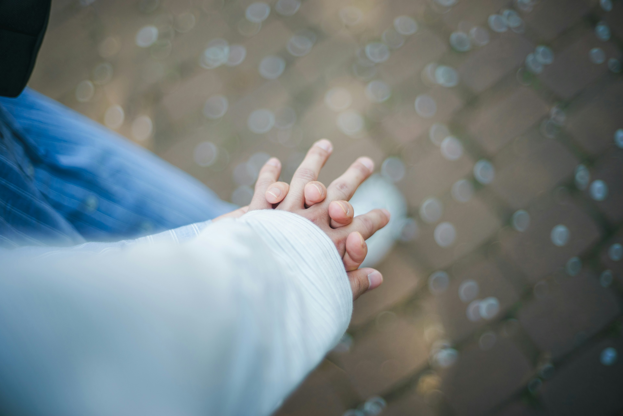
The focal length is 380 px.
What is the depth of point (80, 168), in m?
0.489
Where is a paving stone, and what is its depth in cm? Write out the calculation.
Position in the image: (568, 312)
Edge pixels: (526, 331), (610, 291)
Size in the image = sqrt((610 - 526)^2 + (331 - 291)^2) = 93 px
Physical size: about 17.0 cm
Distance from the camera = focal length * physical size / size in the image = 380 * 17.0 / 93 = 69.5 cm
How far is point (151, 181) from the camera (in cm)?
52.7
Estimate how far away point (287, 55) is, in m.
0.828
